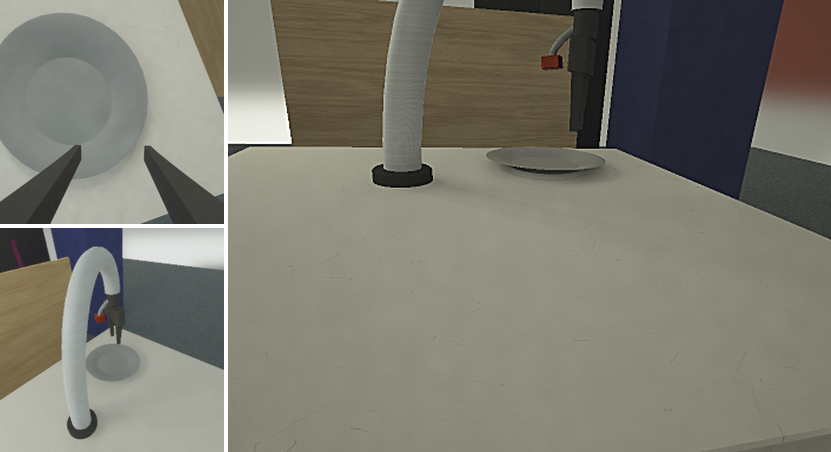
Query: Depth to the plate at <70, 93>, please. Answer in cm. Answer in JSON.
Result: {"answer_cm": 16.9}
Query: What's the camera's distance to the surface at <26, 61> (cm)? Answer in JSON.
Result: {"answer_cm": 16.1}
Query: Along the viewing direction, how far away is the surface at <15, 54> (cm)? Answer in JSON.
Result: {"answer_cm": 15.7}
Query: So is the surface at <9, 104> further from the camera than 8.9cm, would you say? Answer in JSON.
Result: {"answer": true}
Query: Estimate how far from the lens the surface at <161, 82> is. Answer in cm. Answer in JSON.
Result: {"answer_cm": 16.4}
